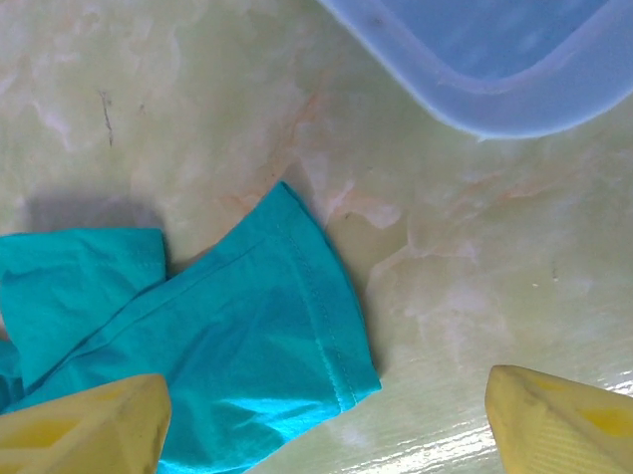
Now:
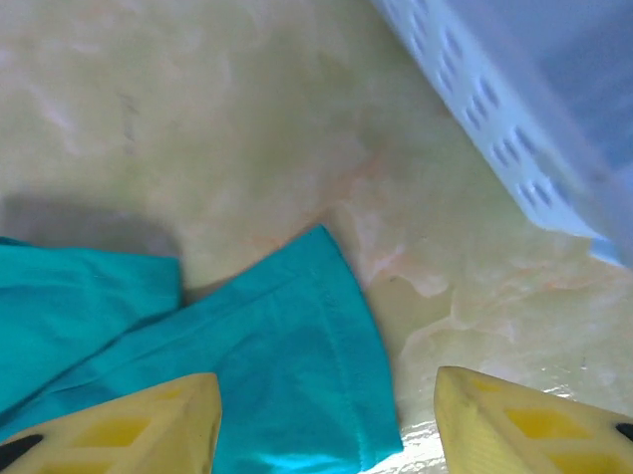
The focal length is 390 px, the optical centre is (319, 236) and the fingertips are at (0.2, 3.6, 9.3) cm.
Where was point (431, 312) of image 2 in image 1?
[388, 243]
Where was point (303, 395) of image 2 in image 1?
[277, 344]
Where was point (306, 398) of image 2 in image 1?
[280, 347]
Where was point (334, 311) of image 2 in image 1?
[304, 264]
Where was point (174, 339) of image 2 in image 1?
[165, 301]
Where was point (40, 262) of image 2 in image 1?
[46, 245]
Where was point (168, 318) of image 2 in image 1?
[161, 284]
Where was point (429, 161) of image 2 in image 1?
[363, 92]
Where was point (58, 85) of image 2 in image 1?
[50, 94]
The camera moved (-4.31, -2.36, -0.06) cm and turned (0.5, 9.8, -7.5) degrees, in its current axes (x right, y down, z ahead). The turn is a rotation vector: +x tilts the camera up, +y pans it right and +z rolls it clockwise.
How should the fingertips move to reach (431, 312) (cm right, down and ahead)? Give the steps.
Same point in image 1: (388, 243)
Lens distortion: small
Corrected for the turn = (388, 243) rotated by (-0.5, -9.8, 7.5) degrees = (319, 251)
Parallax in x = 319 - 431 = -112 px
Pixels from centre = 319 - 319 = 0 px
Depth = (focal length × move right - pixels from centre × move ahead) / parallax = (390 × (-4.31) - 0 × (-0.06)) / (-112) = (-1680.9 - 0) / (-112) = -1680.9 / (-112) = 15.0 cm
Right of the camera = (x - centre x) × depth / focal length = (431 - 319) × 15.0 / 390 = 4.3 cm
Down from the camera = (y - centre y) × depth / focal length = (312 - 236) × 15.0 / 390 = 2.9 cm
From the fingertips = (right, down, depth) - fingertips = (4.3, 2.9, 15.0) - (0.2, 3.6, 9.3) = (4.1, -0.7, 5.7) cm
Would the fingertips close on that exact spot? no
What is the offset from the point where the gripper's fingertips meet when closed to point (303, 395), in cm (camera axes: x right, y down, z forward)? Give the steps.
Same point in image 1: (277, 344)
Lens distortion: small
Corrected for the turn = (277, 344) rotated by (-0.5, -9.8, 7.5) degrees = (193, 341)
Parallax in x = 193 - 303 = -110 px
Pixels from centre = 193 - 319 = -126 px
Depth = (focal length × move right - pixels from centre × move ahead) / parallax = (390 × (-4.31) - (-126) × (-0.06)) / (-110) = (-1680.9 - 7.56) / (-110) = -1688.46 / (-110) = 15.3 cm
Right of the camera = (x - centre x) × depth / focal length = (303 - 319) × 15.3 / 390 = -0.6 cm
Down from the camera = (y - centre y) × depth / focal length = (395 - 236) × 15.3 / 390 = 6.2 cm
From the fingertips = (right, down, depth) - fingertips = (-0.6, 6.2, 15.3) - (0.2, 3.6, 9.3) = (-0.8, 2.6, 6.0) cm
Would the fingertips close on that exact spot? no
